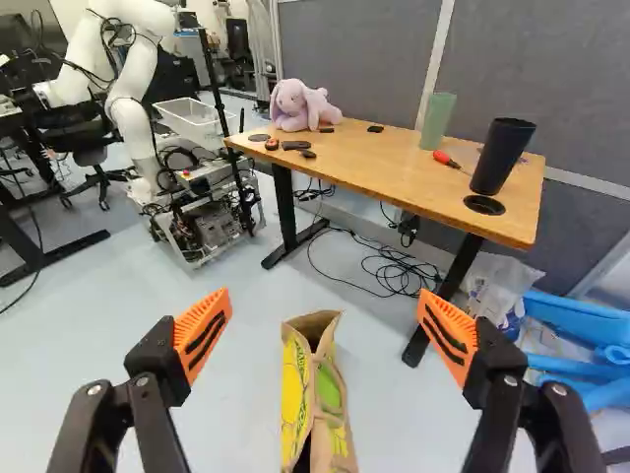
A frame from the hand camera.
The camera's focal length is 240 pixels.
Query: What's the grasp width for the green cup located at column 437, row 121 in centimeters?
Result: 8.2
Query: Say the depth of the wooden table. Give it in centimeters.
Result: 73.0
Query: Which one is more distant from the lens: the black cup located at column 503, row 155 or the pink plush rabbit?
Result: pink plush rabbit
